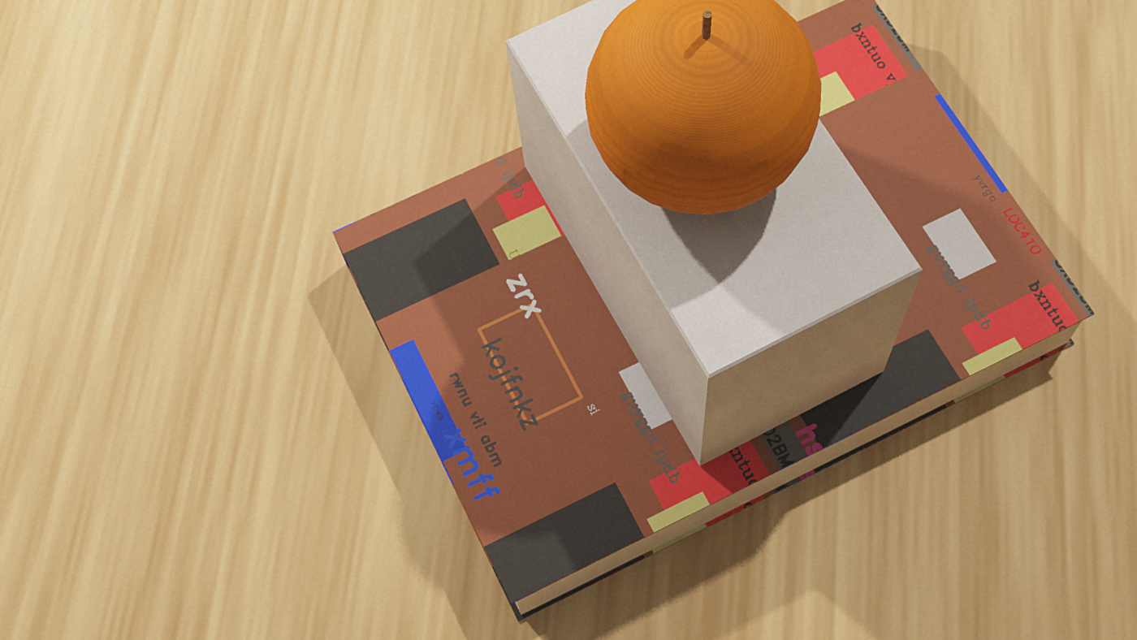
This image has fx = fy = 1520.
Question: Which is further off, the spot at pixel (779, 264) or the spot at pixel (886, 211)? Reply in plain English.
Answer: Seen from the camera, of the spot at pixel (779, 264) and the spot at pixel (886, 211) the further one is the spot at pixel (886, 211).

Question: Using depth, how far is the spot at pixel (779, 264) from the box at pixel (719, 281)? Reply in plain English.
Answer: The spot at pixel (779, 264) and the box at pixel (719, 281) sit about 1.9 cm from each other.

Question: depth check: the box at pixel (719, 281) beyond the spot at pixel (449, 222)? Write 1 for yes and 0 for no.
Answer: 0

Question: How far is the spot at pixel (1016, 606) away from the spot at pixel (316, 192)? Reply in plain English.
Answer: In the real scene, the spot at pixel (1016, 606) and the spot at pixel (316, 192) are separated by 30.6 cm, point to point.

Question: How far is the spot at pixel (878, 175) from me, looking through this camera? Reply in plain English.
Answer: The distance from the camera to the spot at pixel (878, 175) comes out to 56.3 cm.

